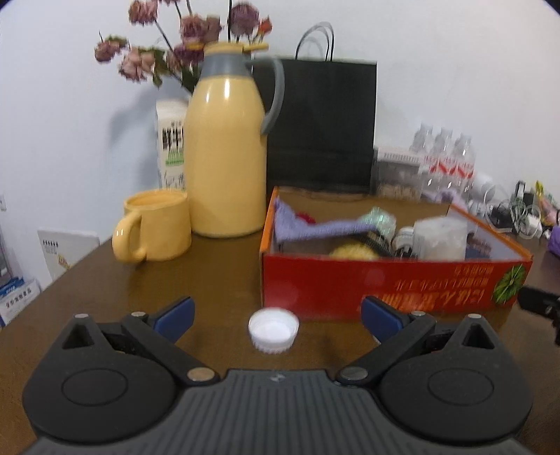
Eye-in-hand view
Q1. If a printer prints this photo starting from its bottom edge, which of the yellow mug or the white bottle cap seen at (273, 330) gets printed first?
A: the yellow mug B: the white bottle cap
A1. B

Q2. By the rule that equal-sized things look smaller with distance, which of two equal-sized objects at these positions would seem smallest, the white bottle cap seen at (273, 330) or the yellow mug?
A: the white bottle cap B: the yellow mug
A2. B

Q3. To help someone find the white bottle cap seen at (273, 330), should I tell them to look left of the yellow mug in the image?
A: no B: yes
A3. A

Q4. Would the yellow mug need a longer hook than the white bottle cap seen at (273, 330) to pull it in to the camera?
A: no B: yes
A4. B

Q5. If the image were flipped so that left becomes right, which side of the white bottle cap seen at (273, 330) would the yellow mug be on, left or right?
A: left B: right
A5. B

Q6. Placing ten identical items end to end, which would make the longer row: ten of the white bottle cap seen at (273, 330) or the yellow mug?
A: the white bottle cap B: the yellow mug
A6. B

